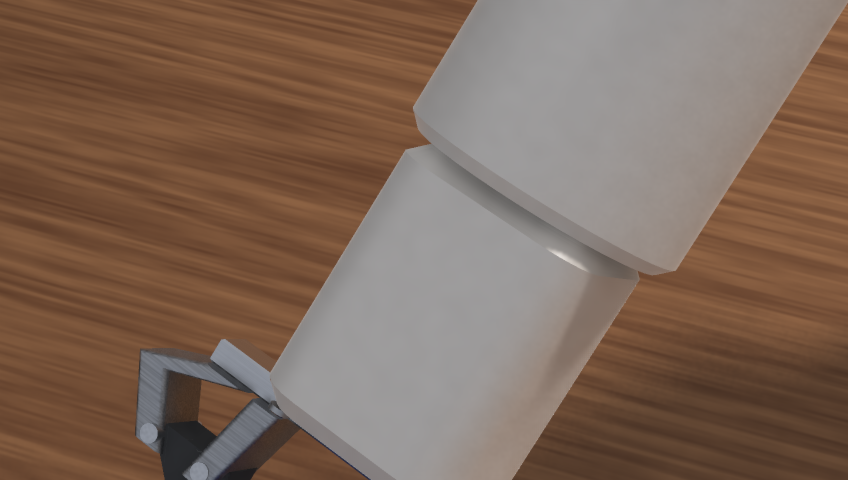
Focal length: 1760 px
[request] Find the distance between the spot at 225,361 and the camera. Report lengths in inches. Roughly is fine.
[reply] 15 in
[request] what is distance of the spot at 173,429 to the camera
Report lengths in inches. Roughly is fine.
[reply] 15 in
[request] Where along the depth axis is the spot at 191,433, counting from the camera (inches)? Roughly is fine.
[reply] 16 in
[request] The spot at 558,428 or the spot at 682,91, farther from camera?
[reply] The spot at 558,428
